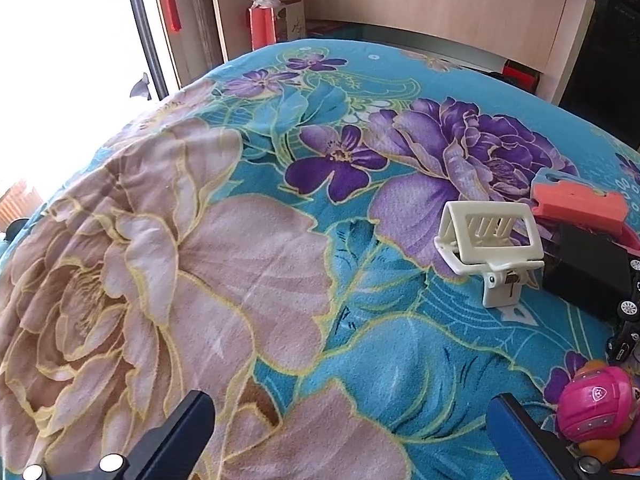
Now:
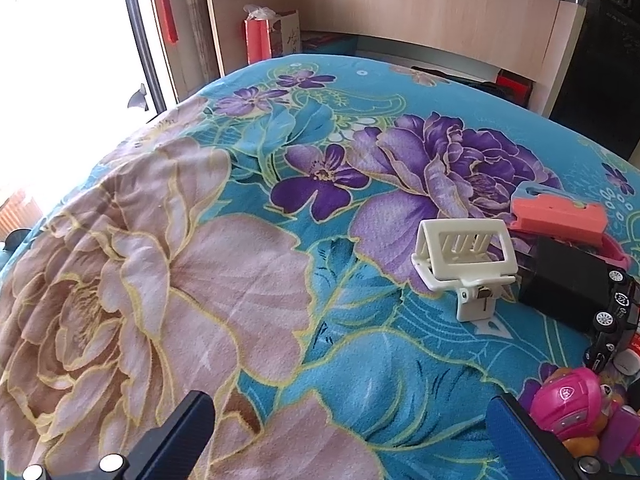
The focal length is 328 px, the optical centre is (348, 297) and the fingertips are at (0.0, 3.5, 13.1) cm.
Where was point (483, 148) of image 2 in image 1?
[500, 134]
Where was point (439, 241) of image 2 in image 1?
[465, 223]
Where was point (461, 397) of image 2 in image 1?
[489, 386]
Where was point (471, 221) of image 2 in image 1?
[496, 203]
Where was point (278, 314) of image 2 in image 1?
[296, 298]
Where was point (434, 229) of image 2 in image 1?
[461, 211]
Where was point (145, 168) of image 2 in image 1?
[151, 149]
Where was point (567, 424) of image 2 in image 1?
[594, 425]
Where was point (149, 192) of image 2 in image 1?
[155, 173]
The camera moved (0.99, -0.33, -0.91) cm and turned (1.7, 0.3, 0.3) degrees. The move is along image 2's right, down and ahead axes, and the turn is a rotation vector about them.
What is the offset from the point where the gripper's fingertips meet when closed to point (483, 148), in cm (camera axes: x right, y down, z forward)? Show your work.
Same point in image 1: (500, 134)
Lens distortion: too large to triangulate
Estimated depth ≈ 25.0 cm
Right of the camera ≈ 11.9 cm
Down from the camera ≈ -13.2 cm
Offset = (right, down, depth) - fingertips = (11.9, -13.2, 25.0) - (0.0, 3.5, 13.1) = (11.9, -16.7, 11.9) cm
Is that point where the fingertips would close? no
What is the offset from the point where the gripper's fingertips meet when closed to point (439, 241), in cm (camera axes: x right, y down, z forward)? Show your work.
Same point in image 1: (465, 223)
Lens distortion: too large to triangulate
Estimated depth ≈ 15.8 cm
Right of the camera ≈ 4.6 cm
Down from the camera ≈ -2.8 cm
Offset = (right, down, depth) - fingertips = (4.6, -2.8, 15.8) - (0.0, 3.5, 13.1) = (4.6, -6.3, 2.7) cm
Is that point where the fingertips would close? no
